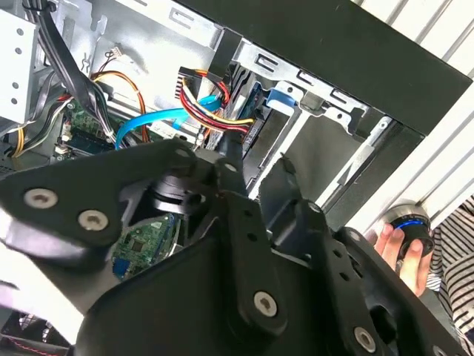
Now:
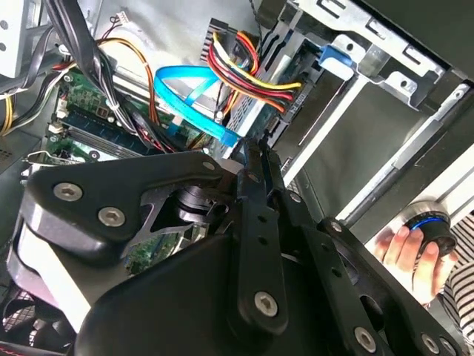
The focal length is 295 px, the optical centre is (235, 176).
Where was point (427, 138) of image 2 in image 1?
[363, 159]
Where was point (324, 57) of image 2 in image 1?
[270, 98]
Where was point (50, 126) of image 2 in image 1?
[57, 148]
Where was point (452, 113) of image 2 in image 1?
[380, 139]
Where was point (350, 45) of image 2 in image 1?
[290, 88]
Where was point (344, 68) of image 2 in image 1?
[286, 107]
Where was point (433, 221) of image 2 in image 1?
[413, 224]
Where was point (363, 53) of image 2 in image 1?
[301, 93]
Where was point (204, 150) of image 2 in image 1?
hidden
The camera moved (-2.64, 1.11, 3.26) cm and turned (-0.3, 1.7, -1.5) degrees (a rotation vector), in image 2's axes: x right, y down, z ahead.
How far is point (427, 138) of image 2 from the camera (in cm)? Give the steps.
Match in image 1: (363, 159)
Lens distortion: small
Without the rotation = (363, 159) rotated by (0.3, -1.7, 1.5) degrees = (353, 161)
Parallax in x = 353 - 427 = -74 px
Pixels from centre = 353 - 235 = 118 px
Depth = (focal length × move right - pixels from centre × move ahead) / parallax = (295 × (-2.64) - 118 × 3.26) / (-74) = (-778.8 - 384.68) / (-74) = -1163.48 / (-74) = 15.7 cm
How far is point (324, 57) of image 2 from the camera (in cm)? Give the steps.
Match in image 1: (270, 98)
Lens distortion: small
Without the rotation = (270, 98) rotated by (0.3, -1.7, 1.5) degrees = (263, 97)
Parallax in x = 263 - 324 = -61 px
Pixels from centre = 263 - 235 = 28 px
Depth = (focal length × move right - pixels from centre × move ahead) / parallax = (295 × (-2.64) - 28 × 3.26) / (-61) = (-778.8 - 91.28) / (-61) = -870.08 / (-61) = 14.3 cm
